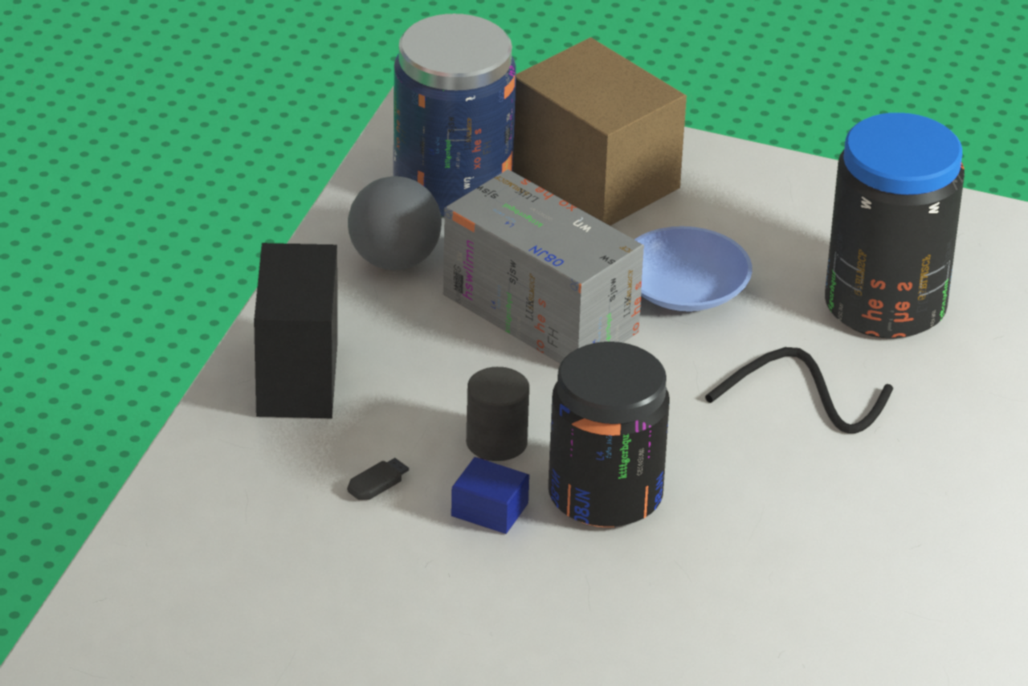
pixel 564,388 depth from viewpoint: 2.29 meters
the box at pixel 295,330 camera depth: 2.37 meters
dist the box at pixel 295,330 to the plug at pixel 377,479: 0.11 meters
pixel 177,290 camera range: 3.94 meters
